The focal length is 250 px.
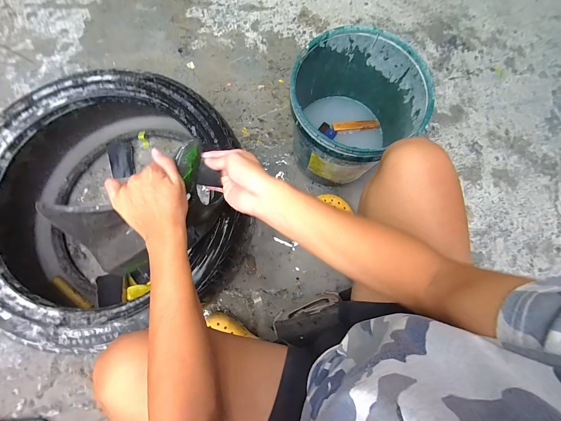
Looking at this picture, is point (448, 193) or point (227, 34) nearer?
point (448, 193)

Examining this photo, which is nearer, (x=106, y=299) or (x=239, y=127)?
(x=106, y=299)

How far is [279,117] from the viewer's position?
89.1 centimetres

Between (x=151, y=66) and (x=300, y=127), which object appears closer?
(x=300, y=127)

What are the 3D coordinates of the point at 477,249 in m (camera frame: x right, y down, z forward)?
(0.623, 0.124, 0.796)

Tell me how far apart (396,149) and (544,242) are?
32.15 inches

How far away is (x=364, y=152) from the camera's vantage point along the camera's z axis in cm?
52.6

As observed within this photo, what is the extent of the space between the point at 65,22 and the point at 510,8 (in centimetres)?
174.3

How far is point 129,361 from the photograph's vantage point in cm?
31.4

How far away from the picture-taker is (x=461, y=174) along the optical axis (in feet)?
2.784

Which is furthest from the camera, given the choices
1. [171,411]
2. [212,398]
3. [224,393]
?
[224,393]

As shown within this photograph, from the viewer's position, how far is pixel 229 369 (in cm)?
34.6

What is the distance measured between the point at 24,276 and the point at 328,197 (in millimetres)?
949

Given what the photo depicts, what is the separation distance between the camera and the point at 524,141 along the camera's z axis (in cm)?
87.9

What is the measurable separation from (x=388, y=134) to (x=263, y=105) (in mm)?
438

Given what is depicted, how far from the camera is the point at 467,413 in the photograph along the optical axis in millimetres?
156

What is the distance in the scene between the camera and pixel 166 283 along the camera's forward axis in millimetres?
307

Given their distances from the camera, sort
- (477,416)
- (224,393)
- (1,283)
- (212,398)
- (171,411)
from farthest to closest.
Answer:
(1,283) → (224,393) → (212,398) → (171,411) → (477,416)

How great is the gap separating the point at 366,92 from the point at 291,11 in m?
0.550

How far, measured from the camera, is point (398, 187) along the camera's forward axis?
0.369m

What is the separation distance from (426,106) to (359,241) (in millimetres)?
442

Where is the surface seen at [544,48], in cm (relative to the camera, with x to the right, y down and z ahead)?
(101.3, -62.3, 96.7)

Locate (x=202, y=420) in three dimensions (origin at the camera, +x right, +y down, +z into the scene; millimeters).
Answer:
(-79, 211, 253)
